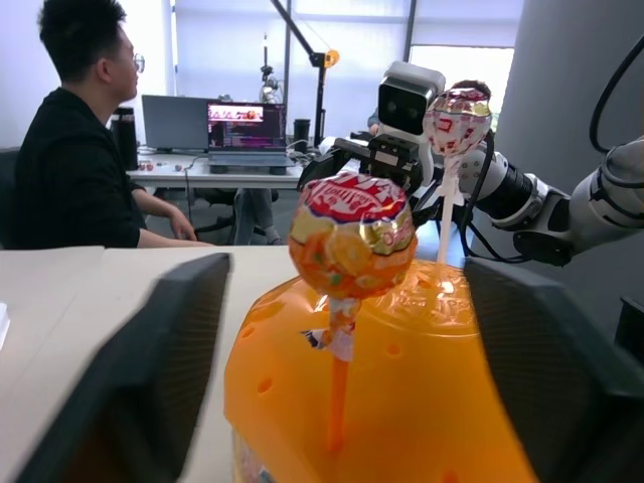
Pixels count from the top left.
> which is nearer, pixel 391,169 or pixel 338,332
Pixel 338,332
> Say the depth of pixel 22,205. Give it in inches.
33.4 inches
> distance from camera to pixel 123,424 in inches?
2.6 inches
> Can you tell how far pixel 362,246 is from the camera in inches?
3.7 inches
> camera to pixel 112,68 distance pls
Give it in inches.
36.2 inches
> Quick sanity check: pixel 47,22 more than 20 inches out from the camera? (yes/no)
Yes
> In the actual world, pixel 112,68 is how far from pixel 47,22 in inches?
5.8 inches
